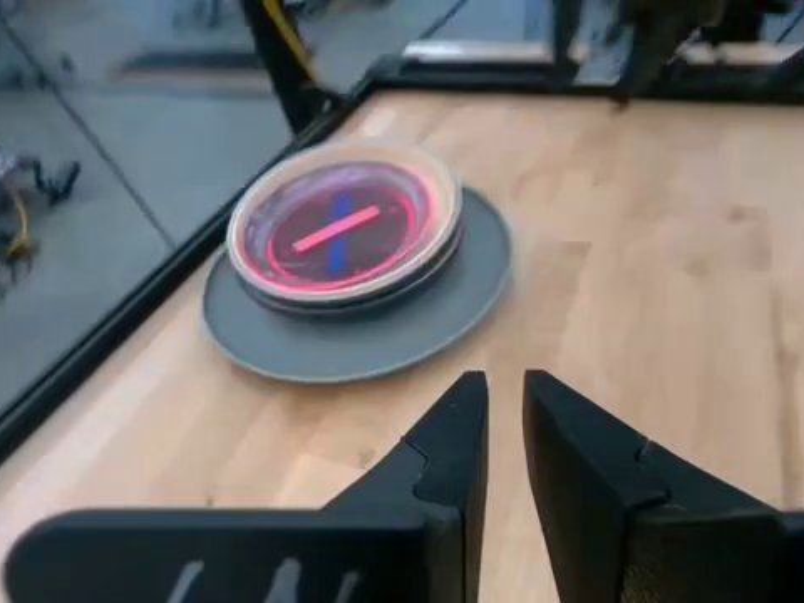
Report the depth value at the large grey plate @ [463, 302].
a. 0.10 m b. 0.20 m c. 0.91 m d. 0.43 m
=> d
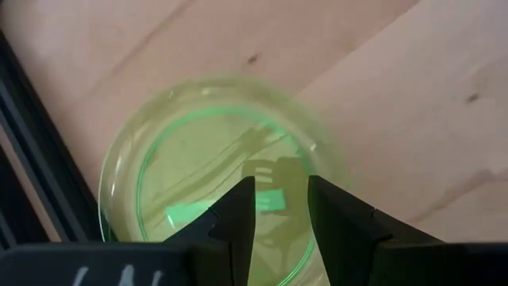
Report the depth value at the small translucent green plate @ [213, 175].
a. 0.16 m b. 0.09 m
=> a
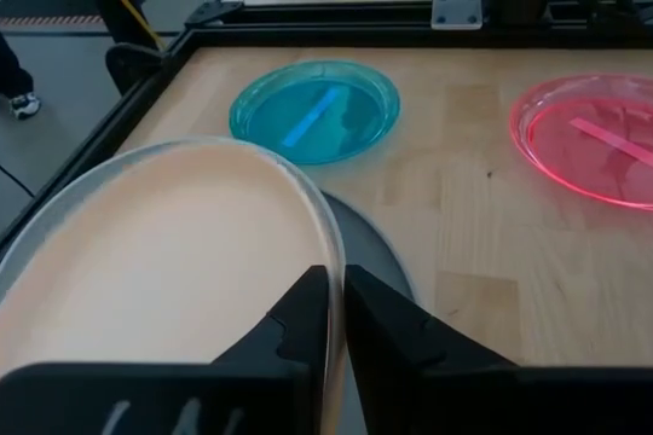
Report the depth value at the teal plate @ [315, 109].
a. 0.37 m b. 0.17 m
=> a
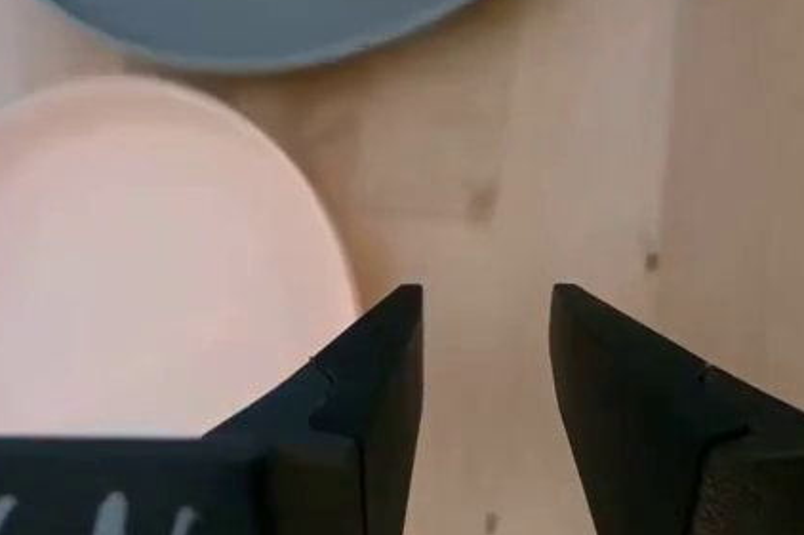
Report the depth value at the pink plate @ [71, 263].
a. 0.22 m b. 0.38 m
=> a
